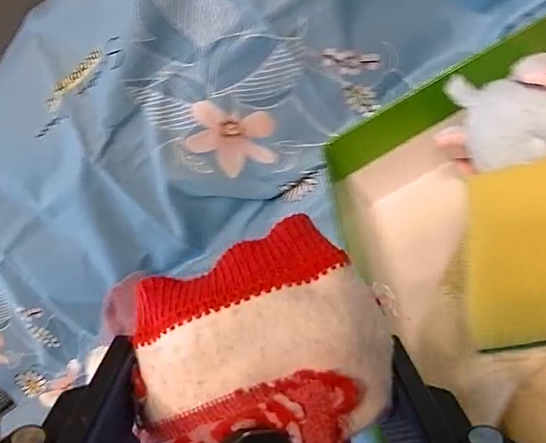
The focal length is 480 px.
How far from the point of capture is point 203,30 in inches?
16.25

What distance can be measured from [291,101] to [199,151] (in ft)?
0.348

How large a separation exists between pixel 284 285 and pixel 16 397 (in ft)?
2.637

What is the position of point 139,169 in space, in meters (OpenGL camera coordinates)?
(-0.142, 0.056, -0.487)

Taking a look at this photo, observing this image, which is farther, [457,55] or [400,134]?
[457,55]

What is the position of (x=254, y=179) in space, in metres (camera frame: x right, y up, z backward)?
(-0.019, 0.044, -0.487)

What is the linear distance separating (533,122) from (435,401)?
0.624 ft

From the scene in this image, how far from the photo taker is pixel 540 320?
15.6 cm

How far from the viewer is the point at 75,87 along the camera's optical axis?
1.530 ft

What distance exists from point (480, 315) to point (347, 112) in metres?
0.317

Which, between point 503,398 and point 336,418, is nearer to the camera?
point 336,418

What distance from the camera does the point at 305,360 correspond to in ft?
0.288

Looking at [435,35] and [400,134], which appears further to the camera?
[435,35]

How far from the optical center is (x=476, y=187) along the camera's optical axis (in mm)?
213

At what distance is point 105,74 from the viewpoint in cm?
44.4

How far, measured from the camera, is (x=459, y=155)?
0.960 ft

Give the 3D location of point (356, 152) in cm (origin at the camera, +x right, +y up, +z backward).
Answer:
(6.0, 4.9, -33.1)

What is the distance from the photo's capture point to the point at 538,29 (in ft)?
0.878

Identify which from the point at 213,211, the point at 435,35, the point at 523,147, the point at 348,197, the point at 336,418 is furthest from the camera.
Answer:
the point at 213,211

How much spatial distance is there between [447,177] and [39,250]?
1.691 feet

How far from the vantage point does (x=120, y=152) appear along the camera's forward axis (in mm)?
479

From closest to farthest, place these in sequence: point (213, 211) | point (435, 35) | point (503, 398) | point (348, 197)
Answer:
point (503, 398) < point (348, 197) < point (435, 35) < point (213, 211)

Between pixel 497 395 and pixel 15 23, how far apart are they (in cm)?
69.3
